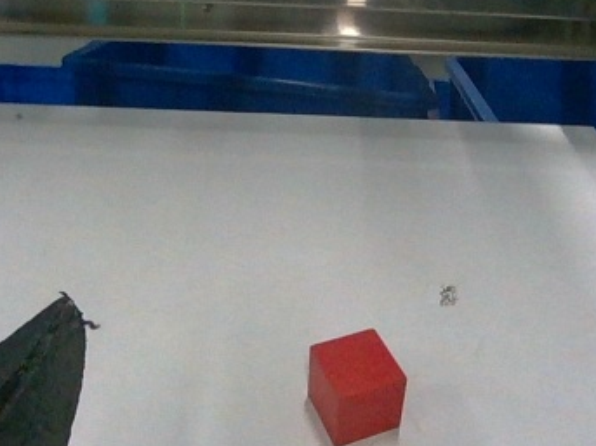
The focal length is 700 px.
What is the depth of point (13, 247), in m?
0.449
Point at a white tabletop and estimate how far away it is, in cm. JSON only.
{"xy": [4, 209], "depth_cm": 48.6}
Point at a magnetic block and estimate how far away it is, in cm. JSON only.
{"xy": [358, 386], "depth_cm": 31.4}
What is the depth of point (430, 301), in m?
0.417
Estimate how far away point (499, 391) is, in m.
0.354
